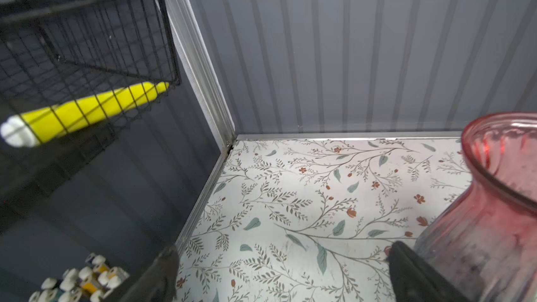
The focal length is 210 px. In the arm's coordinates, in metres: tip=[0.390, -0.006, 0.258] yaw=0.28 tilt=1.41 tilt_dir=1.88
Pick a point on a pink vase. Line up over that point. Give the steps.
Pink vase: at (493, 243)
Where the gripper would land: below the image
Offset right in the image ≈ 0.152 m
Offset up in the image ≈ 0.040 m
Image right, in the arm's axes = (cos(yaw), sin(yaw)) = (cos(0.28), sin(0.28)) = (0.961, 0.276)
Image up, in the arm's axes = (-sin(yaw), cos(yaw)) = (-0.276, 0.961)
Move = offset right × image right + offset up × image up = 0.152 × (0.961, 0.276) + 0.040 × (-0.276, 0.961) = (0.135, 0.080) m
Target = tip + move = (0.390, -0.006) + (0.135, 0.080) = (0.525, 0.074) m
Length of the move = √(0.135² + 0.080²) = 0.157 m
Already lined up (within 0.02 m)? 0.157 ≥ 0.02, so no
